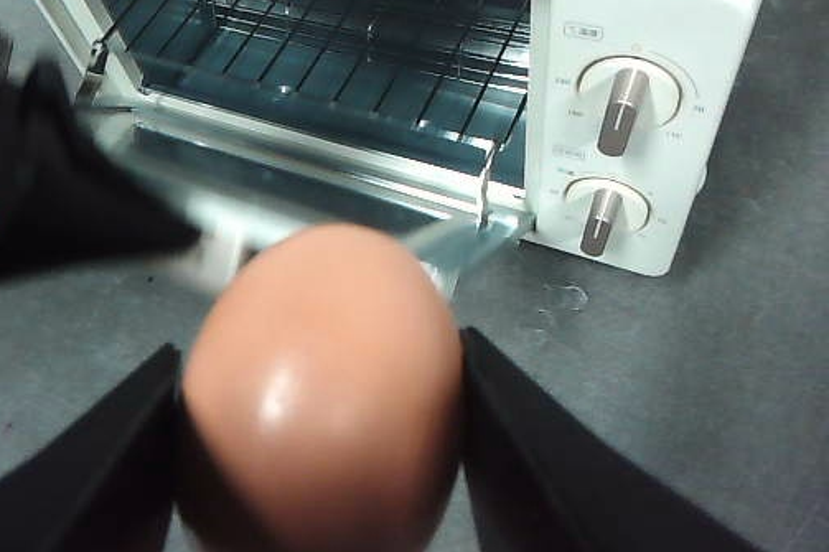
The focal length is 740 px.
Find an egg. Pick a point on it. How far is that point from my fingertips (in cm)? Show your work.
Where the fingertips would meet: pixel (320, 360), depth ≈ 12.3 cm
Egg: pixel (322, 389), depth ≈ 9.1 cm
Ahead = object depth − fingertip depth = 9.1 − 12.3 = -3.2 cm
Right of the fingertips ≈ 0.0 cm
Down from the fingertips ≈ -0.4 cm
Total distance = √(ahead² + right² + down²) = √((-3.2)² + 0.0² + (-0.4)²) = 3.2 cm
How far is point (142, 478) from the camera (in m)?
0.093
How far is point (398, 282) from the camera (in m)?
0.104
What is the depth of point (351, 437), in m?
0.089
